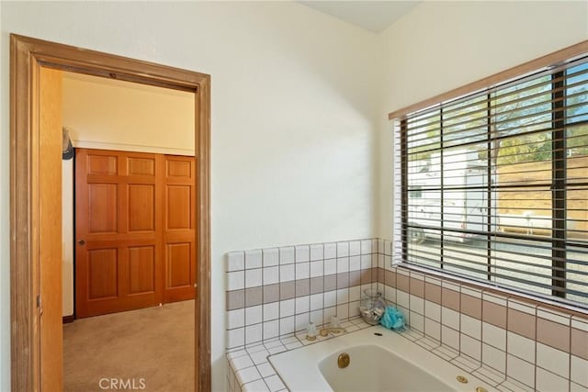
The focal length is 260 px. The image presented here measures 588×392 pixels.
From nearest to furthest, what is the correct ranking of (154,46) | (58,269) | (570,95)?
(570,95) → (154,46) → (58,269)

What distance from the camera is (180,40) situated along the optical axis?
1.34 m

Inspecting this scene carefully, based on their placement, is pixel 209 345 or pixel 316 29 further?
pixel 316 29

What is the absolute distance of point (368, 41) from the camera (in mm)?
1904

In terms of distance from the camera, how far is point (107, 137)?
127 inches

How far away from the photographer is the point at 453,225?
1.51 metres

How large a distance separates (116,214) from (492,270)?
3827 millimetres

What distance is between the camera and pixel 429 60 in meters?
1.59

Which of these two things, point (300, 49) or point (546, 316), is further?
point (300, 49)

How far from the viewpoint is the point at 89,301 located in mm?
3156

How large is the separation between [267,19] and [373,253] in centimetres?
169

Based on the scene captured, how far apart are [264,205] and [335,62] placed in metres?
1.09

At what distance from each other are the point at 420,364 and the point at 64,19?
2.33 m

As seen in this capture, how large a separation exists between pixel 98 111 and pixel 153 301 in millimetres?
2511

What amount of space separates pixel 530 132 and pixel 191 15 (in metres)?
1.76

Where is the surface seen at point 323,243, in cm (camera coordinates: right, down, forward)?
(20, 32, 172)

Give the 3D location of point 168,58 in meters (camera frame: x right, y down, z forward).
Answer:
(-0.63, -0.70, 1.31)

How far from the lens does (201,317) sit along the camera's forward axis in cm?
138

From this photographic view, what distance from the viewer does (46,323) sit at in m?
1.32

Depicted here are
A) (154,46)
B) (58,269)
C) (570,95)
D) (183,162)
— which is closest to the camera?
(570,95)

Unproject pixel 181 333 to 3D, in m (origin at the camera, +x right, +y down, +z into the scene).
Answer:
(-1.22, 1.50, 2.83)

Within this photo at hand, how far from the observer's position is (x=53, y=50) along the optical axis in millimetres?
1100
